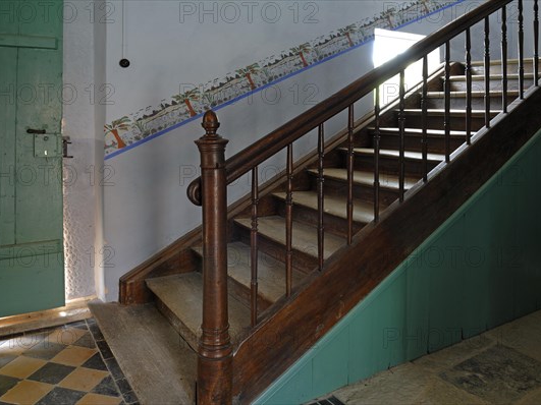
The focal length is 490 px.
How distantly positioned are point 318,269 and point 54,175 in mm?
1796

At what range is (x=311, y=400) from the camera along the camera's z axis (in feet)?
6.83

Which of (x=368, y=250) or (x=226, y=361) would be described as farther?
(x=368, y=250)

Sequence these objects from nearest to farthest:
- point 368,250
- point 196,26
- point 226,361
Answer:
point 226,361
point 368,250
point 196,26

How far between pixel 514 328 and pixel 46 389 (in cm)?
241

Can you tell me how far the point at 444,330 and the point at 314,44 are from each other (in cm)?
216

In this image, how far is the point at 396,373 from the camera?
7.49ft

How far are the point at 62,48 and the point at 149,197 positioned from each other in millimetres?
1026

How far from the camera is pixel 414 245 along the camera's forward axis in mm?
2316

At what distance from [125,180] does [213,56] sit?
969 millimetres

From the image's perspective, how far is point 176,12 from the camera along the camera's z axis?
9.92ft

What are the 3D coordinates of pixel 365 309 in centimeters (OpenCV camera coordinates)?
(43, 48, 221)

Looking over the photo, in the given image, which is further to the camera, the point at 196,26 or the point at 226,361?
the point at 196,26

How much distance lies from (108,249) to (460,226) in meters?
2.00

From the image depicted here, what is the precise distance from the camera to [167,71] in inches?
119

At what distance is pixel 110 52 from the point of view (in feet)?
9.38

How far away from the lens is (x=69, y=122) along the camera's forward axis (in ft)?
10.1

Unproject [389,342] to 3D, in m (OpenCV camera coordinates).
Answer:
(0.56, 0.66, 2.32)

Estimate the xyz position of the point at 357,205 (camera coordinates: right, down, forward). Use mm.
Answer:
(486, 14, 2754)

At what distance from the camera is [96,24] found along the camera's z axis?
119 inches

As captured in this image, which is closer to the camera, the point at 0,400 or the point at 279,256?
the point at 0,400

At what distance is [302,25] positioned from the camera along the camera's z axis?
11.5 ft

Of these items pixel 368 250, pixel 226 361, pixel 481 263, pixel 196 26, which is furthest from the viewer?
pixel 196 26
